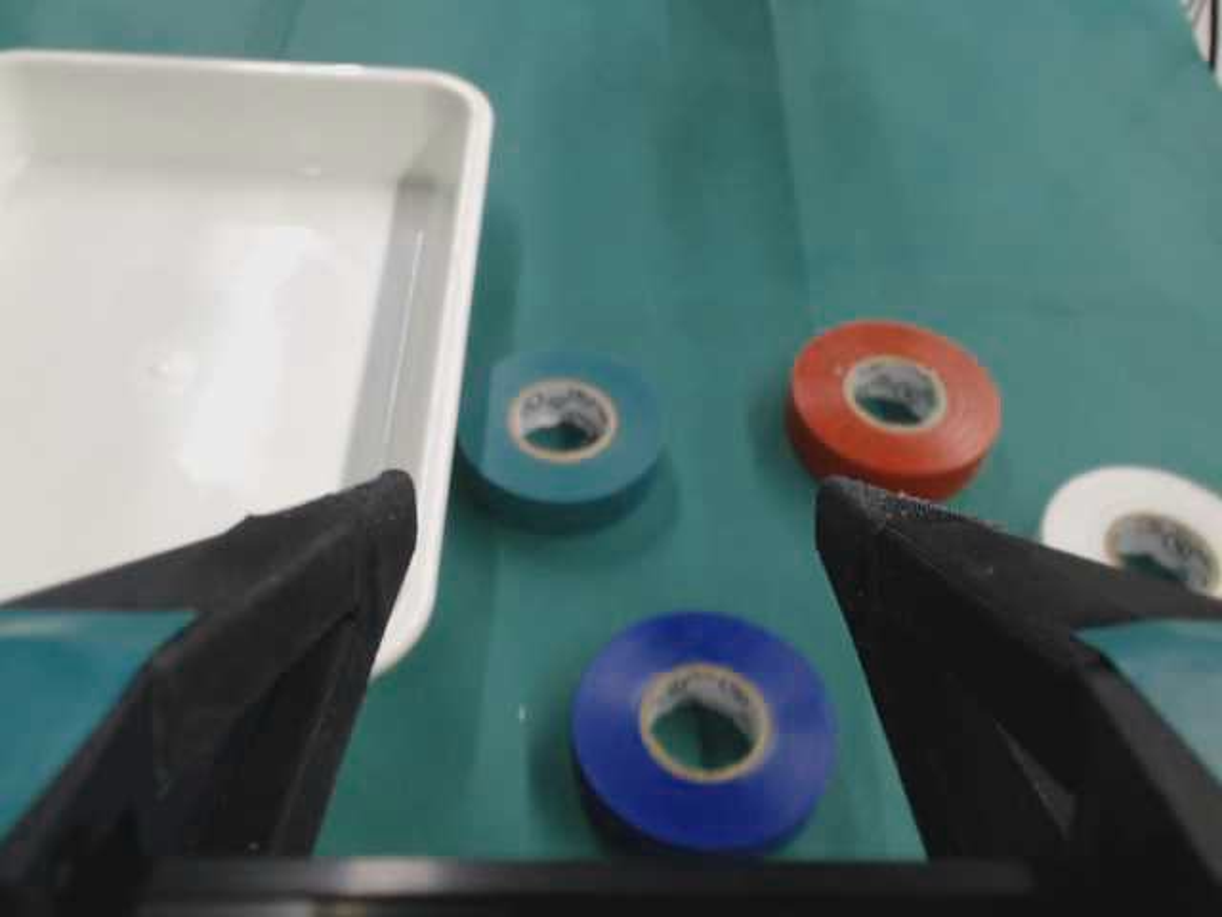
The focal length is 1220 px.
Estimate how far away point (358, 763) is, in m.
0.345
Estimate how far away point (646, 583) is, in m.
0.393
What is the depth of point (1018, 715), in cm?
10.7
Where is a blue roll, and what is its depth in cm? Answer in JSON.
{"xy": [715, 660], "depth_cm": 35.5}
